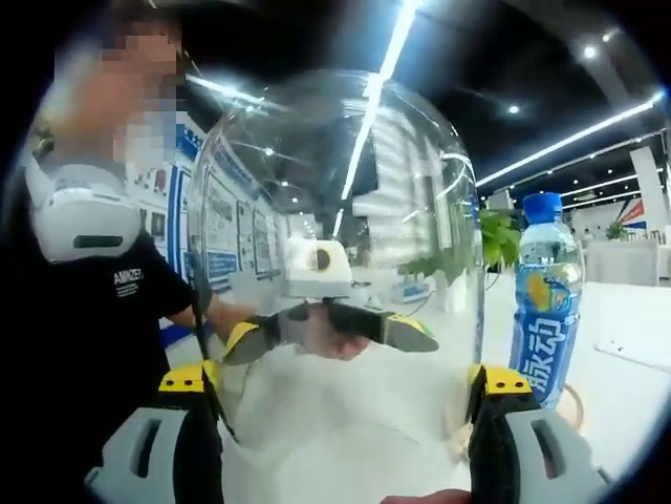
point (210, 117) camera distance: 1.94 meters
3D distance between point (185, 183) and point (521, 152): 5.03 meters
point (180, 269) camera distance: 1.59 meters
